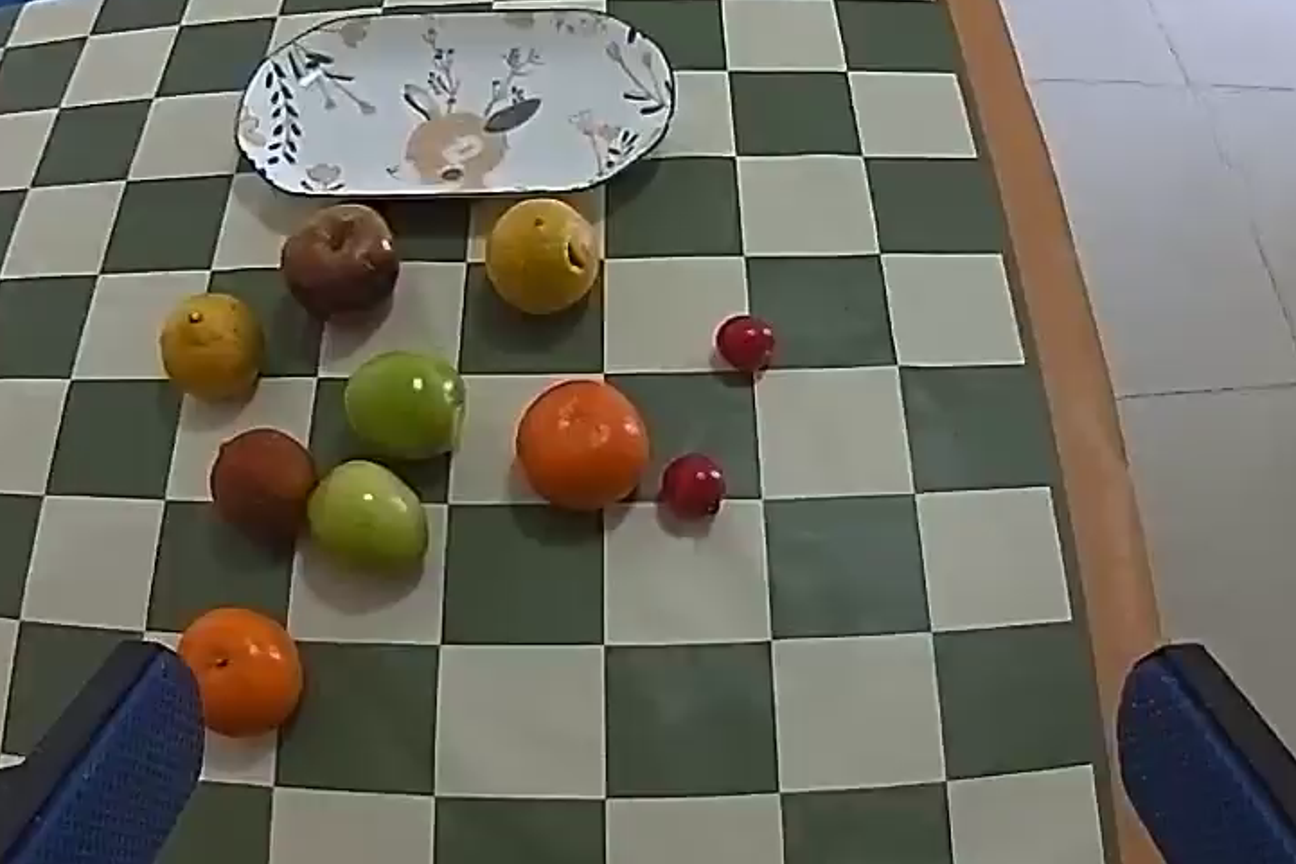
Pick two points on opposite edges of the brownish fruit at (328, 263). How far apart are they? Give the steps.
True size: about 6.3 cm
Endpoints: (285, 278), (392, 243)
Apparent size = sqrt((392 - 285)^2 + (278 - 243)^2) = 113 px
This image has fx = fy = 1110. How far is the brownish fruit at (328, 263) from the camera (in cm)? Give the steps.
Depth = focal length * true size / apparent size = 1110 * 6.3 / 113 = 61.9 cm
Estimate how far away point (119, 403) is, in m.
0.595
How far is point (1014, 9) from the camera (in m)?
1.836
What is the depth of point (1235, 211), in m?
1.610
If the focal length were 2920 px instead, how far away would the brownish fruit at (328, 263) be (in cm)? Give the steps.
Depth = focal length * true size / apparent size = 2920 * 6.3 / 113 = 162.8 cm
